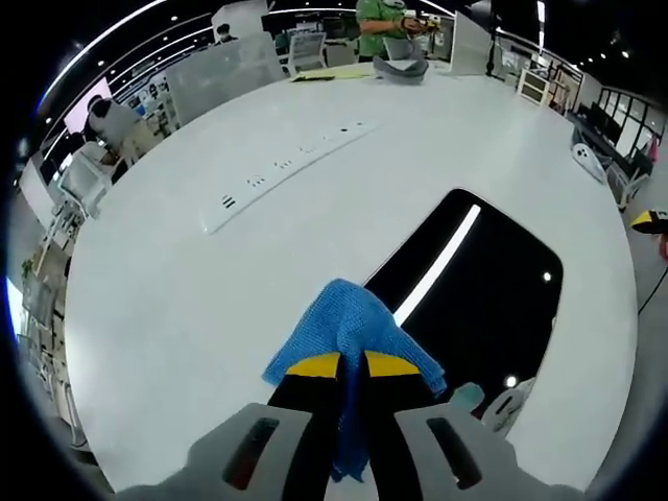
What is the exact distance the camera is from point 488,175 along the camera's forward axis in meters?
0.237

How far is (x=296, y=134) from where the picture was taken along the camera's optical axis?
31.1 cm

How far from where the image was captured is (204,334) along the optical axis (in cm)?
15.2

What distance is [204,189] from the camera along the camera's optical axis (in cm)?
25.7

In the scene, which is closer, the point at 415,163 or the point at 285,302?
the point at 285,302

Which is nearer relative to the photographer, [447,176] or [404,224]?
[404,224]

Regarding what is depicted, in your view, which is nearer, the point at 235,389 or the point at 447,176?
the point at 235,389

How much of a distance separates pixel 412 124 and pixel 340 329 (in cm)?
34.8

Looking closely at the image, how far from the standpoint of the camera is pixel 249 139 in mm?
323

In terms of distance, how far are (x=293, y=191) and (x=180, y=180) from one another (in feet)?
0.803

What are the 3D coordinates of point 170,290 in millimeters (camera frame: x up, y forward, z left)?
(-36, 176, 184)

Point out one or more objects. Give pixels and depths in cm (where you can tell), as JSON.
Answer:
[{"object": "mirror", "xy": [485, 303]}, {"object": "blue cleaning cloth", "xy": [350, 329], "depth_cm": 11.6}, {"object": "long white power strip", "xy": [287, 167], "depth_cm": 25.9}, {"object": "wide white desk", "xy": [176, 303], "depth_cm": 16.8}]

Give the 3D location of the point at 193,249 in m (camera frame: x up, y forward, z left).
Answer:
(0.007, 0.200, 0.167)

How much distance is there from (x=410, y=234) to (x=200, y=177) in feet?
1.036

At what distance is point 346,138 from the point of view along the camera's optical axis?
0.290 meters

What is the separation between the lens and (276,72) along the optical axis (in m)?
0.635

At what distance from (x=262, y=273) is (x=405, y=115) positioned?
0.366m

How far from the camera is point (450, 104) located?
1.279 feet
